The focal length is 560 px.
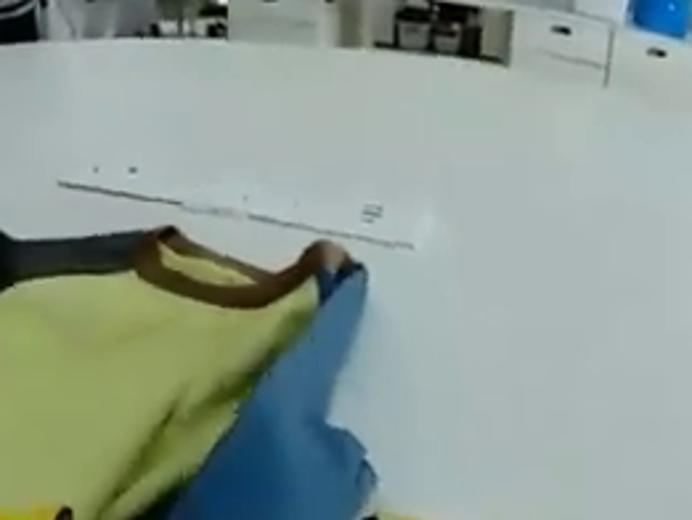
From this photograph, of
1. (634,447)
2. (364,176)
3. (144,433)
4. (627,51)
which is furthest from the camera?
(627,51)

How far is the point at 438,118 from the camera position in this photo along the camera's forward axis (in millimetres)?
583

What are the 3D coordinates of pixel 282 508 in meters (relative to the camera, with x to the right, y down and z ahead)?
(-0.016, 0.072, 0.153)

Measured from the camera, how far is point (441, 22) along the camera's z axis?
4624mm

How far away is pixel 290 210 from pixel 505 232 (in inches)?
6.04

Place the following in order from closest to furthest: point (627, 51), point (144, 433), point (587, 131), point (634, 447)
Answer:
point (144, 433) → point (634, 447) → point (587, 131) → point (627, 51)

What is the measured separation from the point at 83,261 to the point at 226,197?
0.12 metres

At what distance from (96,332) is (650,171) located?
0.53 metres

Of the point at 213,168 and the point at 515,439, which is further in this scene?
the point at 213,168

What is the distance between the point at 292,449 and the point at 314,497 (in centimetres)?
1.8

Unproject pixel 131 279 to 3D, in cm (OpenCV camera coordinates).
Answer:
(-12.0, 1.2, 29.9)

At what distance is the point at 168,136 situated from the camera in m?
0.51

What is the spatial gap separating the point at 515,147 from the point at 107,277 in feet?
1.31

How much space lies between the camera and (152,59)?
79.0 cm

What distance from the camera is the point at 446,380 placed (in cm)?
26.6

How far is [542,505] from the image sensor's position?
0.683 ft

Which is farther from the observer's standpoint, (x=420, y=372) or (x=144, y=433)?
(x=420, y=372)

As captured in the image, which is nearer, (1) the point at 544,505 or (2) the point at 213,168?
(1) the point at 544,505

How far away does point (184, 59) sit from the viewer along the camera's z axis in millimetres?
776

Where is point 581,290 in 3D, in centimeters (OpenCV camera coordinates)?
(15.1, 1.9, 33.6)

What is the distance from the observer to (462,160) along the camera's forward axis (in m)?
0.49

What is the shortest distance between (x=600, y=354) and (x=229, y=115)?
42.8cm

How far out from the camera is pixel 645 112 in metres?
0.70
